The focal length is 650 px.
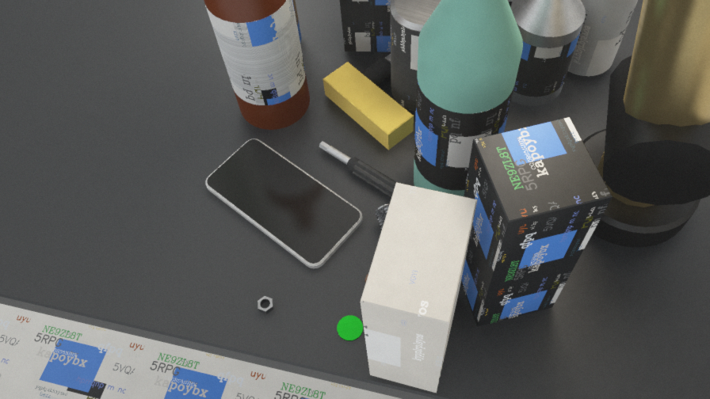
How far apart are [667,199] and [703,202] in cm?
10.8

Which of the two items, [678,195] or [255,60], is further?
[255,60]

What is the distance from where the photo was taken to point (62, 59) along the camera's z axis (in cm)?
75.1

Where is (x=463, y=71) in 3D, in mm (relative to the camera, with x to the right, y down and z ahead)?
(76, -89, 456)

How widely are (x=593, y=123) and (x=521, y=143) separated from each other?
0.27m

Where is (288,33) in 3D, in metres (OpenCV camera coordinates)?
(-0.060, -0.150, 0.589)

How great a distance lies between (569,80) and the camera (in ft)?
2.27

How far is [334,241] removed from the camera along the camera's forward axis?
600mm

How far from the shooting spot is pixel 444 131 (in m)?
0.52

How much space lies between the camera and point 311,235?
23.81 inches

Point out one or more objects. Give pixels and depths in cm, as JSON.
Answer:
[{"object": "phone", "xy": [284, 203], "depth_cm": 62.5}, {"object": "coin", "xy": [349, 328], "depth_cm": 56.3}, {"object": "box", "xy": [528, 218], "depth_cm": 40.2}, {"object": "nut", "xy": [262, 302], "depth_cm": 57.9}]

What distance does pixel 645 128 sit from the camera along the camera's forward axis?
19.01 inches

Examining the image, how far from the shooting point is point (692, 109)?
0.46 meters

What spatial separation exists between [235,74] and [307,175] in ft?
0.39

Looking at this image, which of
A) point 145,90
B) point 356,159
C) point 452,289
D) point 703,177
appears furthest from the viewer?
point 145,90

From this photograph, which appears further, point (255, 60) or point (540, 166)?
point (255, 60)

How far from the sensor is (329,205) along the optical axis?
0.62m

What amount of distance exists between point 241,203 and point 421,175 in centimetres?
17.5
